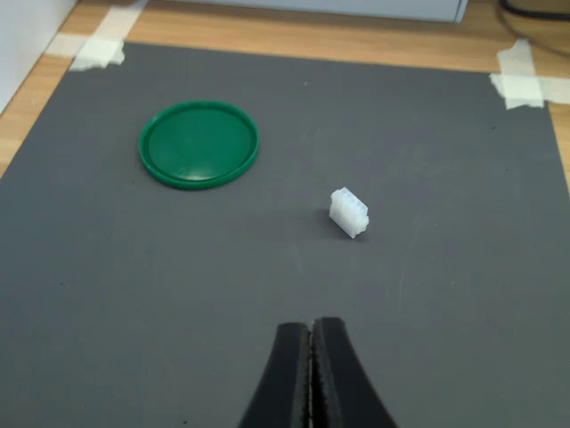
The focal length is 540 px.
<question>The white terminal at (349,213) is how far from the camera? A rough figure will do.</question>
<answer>0.35 m</answer>
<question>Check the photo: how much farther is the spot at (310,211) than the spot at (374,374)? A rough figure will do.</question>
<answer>0.07 m</answer>
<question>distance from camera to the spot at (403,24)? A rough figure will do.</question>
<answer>0.50 m</answer>
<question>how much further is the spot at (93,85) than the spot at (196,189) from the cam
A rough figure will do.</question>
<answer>0.07 m</answer>
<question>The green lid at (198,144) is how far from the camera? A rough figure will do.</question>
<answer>0.40 m</answer>
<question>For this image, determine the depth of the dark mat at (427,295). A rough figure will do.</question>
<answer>0.33 m</answer>
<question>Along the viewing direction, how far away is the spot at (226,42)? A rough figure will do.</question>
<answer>0.49 m</answer>
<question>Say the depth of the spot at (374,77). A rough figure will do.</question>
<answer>0.46 m</answer>
